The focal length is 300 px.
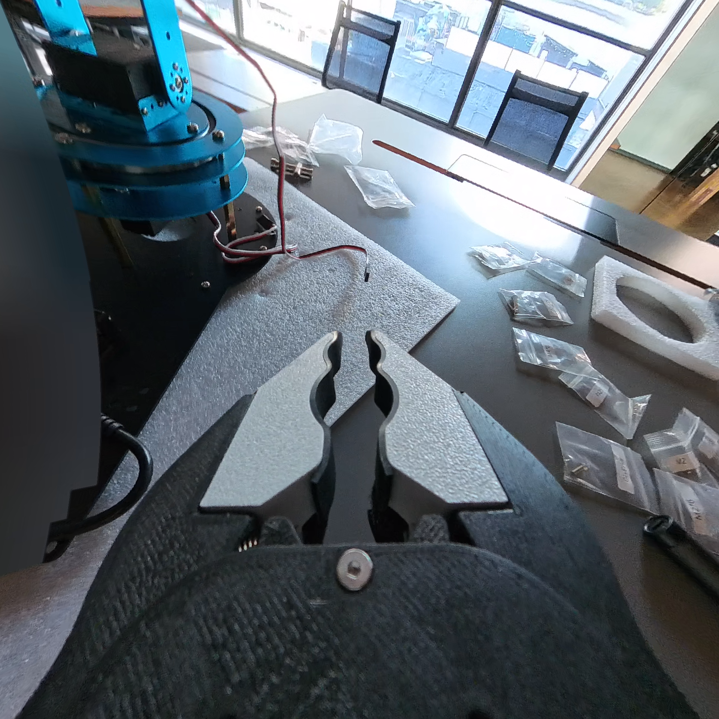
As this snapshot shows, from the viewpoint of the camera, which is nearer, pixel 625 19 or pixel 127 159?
pixel 127 159

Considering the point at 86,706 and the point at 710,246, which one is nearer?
the point at 86,706

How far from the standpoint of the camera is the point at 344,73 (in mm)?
2056

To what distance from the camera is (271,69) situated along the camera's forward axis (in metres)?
1.836

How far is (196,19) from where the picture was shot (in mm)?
3253

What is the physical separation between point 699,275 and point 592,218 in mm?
152

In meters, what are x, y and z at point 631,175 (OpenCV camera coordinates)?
(2.417, -1.638, 2.680)

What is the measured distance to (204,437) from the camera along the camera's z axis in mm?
79

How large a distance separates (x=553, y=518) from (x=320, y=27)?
14.033 feet

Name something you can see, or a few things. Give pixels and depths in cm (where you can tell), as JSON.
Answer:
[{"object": "dark table", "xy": [467, 241], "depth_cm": 32.8}, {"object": "grey foam mat", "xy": [296, 334], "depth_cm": 20.1}, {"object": "black plate", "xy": [155, 304], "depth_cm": 18.4}, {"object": "black plug", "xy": [366, 272], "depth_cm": 23.1}, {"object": "white foam cut-out", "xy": [661, 323]}, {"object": "black cable", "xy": [145, 469]}]

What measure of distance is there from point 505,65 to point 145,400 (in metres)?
3.656

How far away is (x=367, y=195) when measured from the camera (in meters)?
0.338

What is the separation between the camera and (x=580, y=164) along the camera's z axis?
100.07 inches

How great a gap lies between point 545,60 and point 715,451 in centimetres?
349.0

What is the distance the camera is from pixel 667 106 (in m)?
2.611

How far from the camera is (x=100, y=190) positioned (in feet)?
0.530

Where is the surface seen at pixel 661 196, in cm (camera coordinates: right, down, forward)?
(260.5, -140.3, 260.2)

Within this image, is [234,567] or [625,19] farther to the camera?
[625,19]
